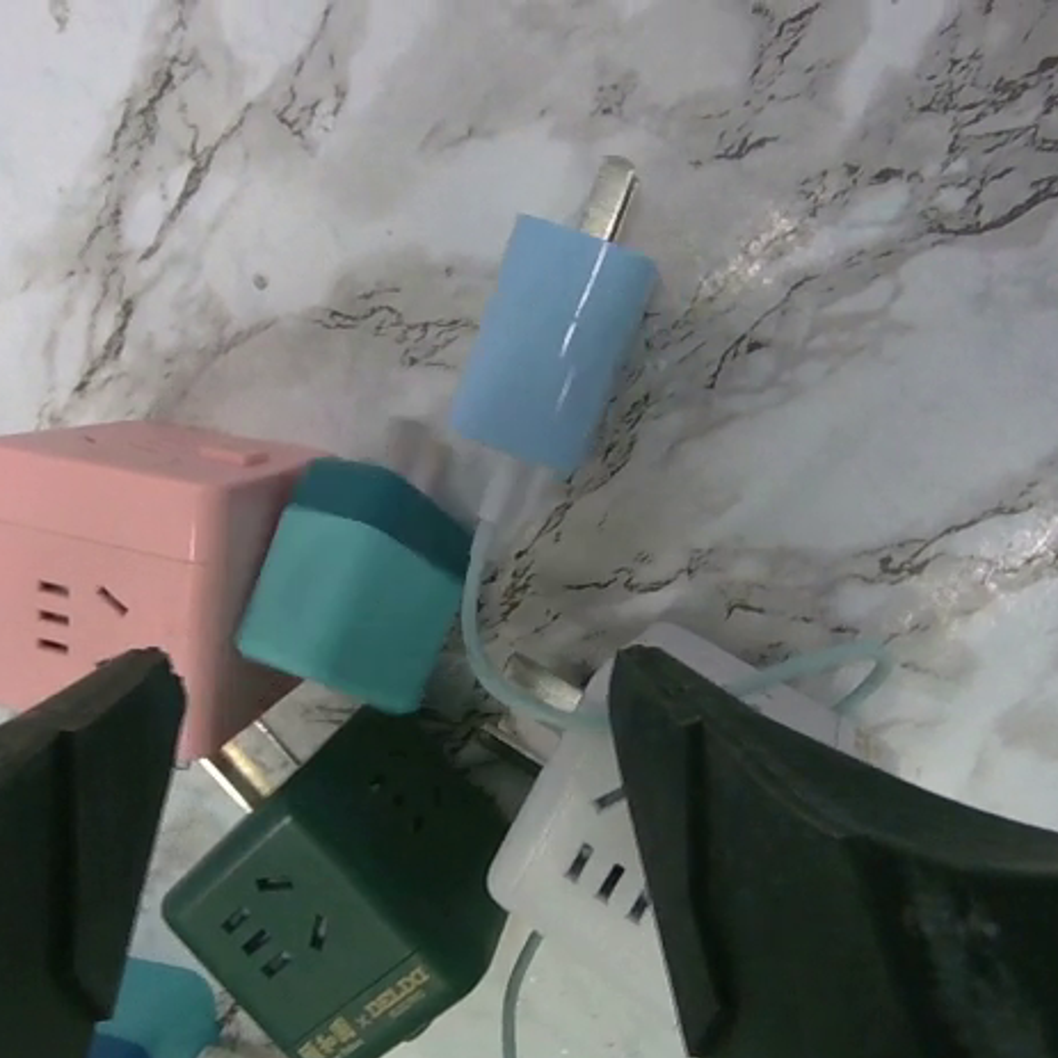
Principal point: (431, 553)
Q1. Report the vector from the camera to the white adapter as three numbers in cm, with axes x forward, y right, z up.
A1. (16.5, 2.5, -5.8)

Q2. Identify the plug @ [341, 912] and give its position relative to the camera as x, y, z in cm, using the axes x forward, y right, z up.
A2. (18.3, -1.8, -7.4)

